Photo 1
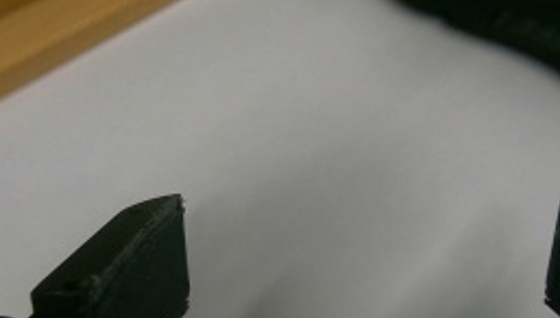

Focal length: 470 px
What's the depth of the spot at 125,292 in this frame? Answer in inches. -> That's 2.8 inches.
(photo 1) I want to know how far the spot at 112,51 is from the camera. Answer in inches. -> 6.7 inches, roughly.
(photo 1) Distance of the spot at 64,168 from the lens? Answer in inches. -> Looks like 5.8 inches.
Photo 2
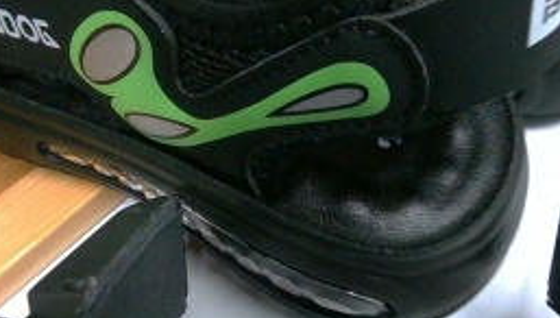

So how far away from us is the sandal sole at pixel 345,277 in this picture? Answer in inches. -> Depth: 3.7 inches.
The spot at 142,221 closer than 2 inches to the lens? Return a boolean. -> False
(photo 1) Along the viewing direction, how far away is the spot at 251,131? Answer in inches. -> 6.0 inches.
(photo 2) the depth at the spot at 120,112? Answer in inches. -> The depth is 3.9 inches.
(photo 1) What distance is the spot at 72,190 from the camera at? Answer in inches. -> It's roughly 5.6 inches from the lens.
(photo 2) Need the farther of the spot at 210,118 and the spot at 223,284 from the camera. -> Looks like the spot at 223,284.
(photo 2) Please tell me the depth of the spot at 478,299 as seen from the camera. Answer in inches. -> Close to 4.2 inches.
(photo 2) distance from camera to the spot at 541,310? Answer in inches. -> It's 4.1 inches away.
